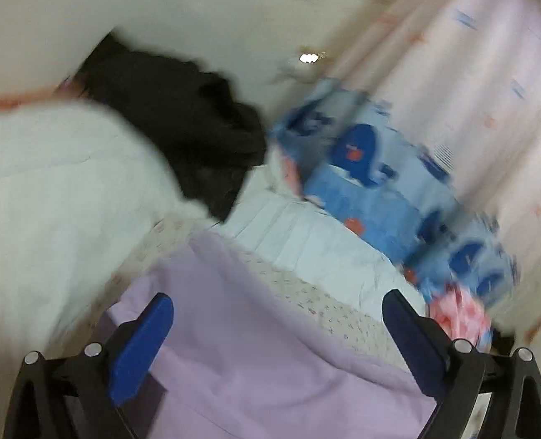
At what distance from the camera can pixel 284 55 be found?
1012mm

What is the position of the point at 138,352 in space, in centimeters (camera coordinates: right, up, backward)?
(-4.8, -4.8, -7.5)

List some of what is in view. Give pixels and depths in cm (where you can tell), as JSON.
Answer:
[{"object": "white garment", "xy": [35, 194]}, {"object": "pink curtain", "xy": [506, 70]}, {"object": "black garment", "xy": [186, 127], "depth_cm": 50.1}, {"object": "lilac garment", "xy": [260, 361]}, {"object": "blue patterned blanket", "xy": [368, 177], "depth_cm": 99.6}, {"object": "pale folded cloth", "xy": [302, 244], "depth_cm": 76.2}]

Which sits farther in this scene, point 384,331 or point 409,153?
point 409,153

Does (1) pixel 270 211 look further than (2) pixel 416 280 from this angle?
No

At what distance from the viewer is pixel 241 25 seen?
3.041 feet

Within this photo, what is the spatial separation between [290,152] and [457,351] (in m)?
1.090

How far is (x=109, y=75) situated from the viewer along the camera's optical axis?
16.45 inches

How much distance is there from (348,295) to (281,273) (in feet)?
0.809

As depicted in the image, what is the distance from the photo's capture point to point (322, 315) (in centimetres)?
57.0

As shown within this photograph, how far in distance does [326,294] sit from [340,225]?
16.99 inches

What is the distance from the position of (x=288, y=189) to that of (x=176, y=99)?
0.561 m

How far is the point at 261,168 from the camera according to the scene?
0.823m

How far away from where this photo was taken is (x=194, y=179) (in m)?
0.597

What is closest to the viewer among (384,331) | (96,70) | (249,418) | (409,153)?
(249,418)

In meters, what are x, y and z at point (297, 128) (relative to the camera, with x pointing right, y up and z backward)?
(0.116, 0.393, -1.048)

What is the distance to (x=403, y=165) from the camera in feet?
3.142

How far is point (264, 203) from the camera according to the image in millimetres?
785
